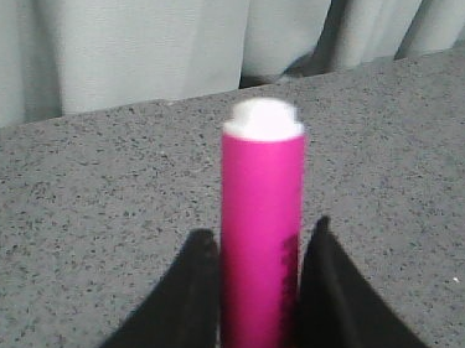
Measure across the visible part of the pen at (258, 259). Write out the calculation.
Actual size ≈ 1.3 cm
Edge pixels: (219, 259), (297, 260)
Apparent size = sqrt((297 - 219)^2 + (260 - 259)^2) = 78 px
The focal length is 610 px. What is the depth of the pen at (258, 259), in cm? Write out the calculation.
Distance from the camera = focal length * actual size / apparent size = 610 * 1.3 / 78 = 10.2 cm
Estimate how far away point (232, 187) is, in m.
0.097
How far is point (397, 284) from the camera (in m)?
0.331
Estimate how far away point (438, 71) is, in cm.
52.7
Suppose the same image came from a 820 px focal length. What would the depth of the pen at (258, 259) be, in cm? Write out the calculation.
Distance from the camera = focal length * actual size / apparent size = 820 * 1.3 / 78 = 13.7 cm
